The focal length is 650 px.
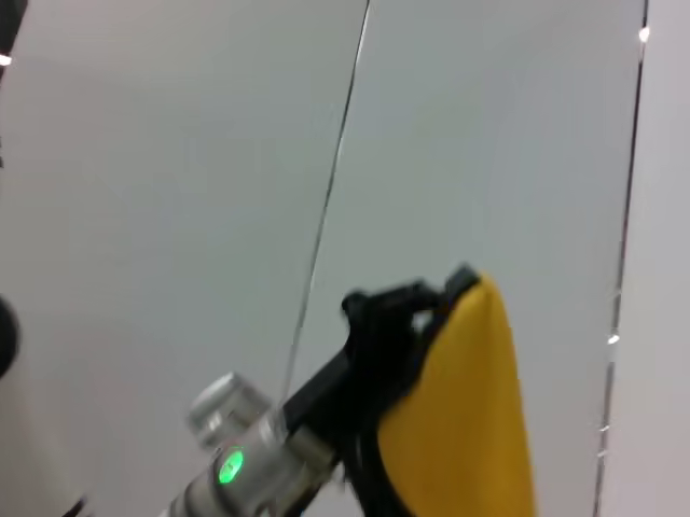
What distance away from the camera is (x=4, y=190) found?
693mm

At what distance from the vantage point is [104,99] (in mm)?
729

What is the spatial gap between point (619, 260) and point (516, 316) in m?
0.166

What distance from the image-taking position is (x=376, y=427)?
373mm

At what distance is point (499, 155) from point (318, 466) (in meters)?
0.565

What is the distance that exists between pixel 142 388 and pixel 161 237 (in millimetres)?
164

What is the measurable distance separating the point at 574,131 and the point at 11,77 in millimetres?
680

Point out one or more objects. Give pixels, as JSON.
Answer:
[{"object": "yellow towel", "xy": [464, 420]}]

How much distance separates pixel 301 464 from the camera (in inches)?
14.98

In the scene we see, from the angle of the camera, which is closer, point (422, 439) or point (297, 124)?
point (422, 439)

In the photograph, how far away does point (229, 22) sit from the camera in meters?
0.775

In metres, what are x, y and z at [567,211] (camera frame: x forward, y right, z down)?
(0.851, 0.279, -0.063)

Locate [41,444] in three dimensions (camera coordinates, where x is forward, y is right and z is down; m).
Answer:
(0.668, -0.315, 0.187)

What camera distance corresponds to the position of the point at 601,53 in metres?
0.897

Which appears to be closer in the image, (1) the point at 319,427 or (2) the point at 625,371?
(1) the point at 319,427

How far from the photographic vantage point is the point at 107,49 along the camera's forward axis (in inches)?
29.02

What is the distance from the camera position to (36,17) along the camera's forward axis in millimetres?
723

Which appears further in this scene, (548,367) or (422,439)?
(548,367)
